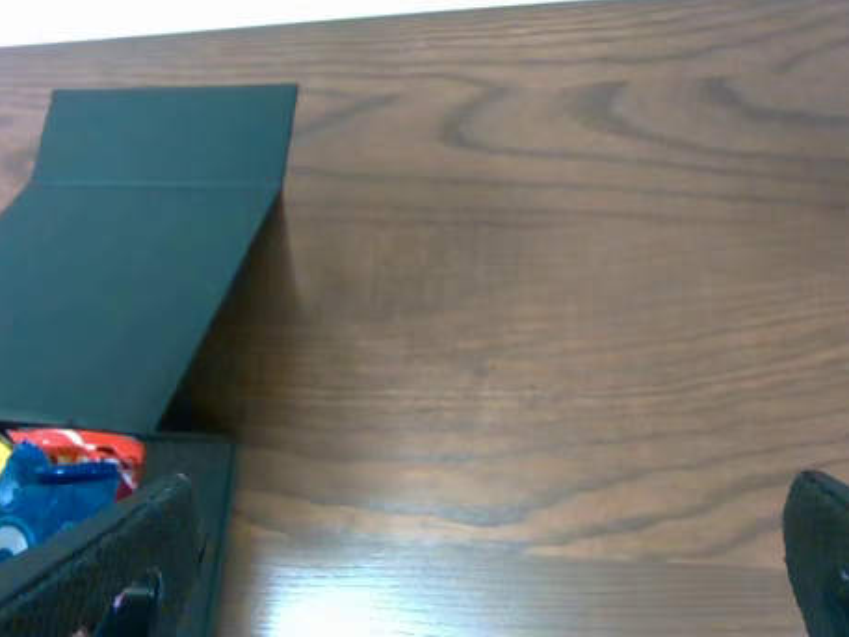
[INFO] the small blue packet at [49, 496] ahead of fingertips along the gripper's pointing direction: 13.7 centimeters
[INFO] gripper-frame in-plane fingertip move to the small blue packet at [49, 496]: left 19.9 centimeters, then down 12.4 centimeters
